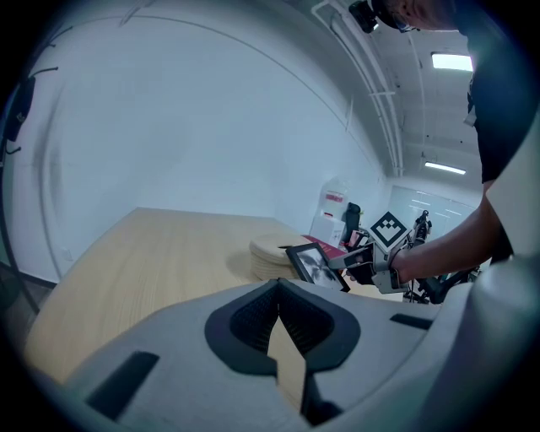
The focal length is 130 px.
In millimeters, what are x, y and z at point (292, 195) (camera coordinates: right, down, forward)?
(184, -195, 1190)

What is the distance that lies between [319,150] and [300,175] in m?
0.395

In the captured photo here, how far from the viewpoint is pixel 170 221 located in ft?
1.654

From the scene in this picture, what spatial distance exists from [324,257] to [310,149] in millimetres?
1189

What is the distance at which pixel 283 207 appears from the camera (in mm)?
1172

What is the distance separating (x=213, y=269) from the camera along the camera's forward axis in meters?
0.302

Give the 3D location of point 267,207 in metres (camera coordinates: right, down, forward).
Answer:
(-0.050, -0.073, 1.060)

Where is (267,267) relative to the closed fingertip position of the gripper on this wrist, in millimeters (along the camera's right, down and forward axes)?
(-22, 68, 179)

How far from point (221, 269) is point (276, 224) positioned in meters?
0.629

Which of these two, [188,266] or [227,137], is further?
[227,137]

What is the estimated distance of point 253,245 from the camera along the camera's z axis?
306mm

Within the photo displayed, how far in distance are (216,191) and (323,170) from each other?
3.835 ft

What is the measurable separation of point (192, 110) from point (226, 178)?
48.1 cm

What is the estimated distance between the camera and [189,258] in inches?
12.21

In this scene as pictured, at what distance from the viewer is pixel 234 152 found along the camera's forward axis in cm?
78.4

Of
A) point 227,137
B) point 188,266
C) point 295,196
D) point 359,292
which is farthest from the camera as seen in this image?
point 295,196

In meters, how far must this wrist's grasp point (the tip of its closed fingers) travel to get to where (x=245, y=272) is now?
0.249

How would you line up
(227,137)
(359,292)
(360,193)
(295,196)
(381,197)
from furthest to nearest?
(381,197) → (360,193) → (295,196) → (227,137) → (359,292)

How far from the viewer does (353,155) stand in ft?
5.520

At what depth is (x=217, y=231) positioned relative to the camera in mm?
545

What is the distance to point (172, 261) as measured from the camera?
0.276m

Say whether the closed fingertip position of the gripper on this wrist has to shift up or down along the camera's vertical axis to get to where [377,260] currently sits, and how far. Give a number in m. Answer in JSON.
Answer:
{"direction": "down", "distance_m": 0.029}

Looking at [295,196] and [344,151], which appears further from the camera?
[344,151]

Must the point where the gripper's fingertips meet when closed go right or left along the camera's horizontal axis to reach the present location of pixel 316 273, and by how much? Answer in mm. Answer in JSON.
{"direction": "right", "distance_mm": 87}

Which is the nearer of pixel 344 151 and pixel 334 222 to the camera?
pixel 334 222

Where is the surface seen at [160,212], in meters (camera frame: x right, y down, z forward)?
(-0.624, -0.020, 0.574)

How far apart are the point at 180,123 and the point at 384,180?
4609 millimetres
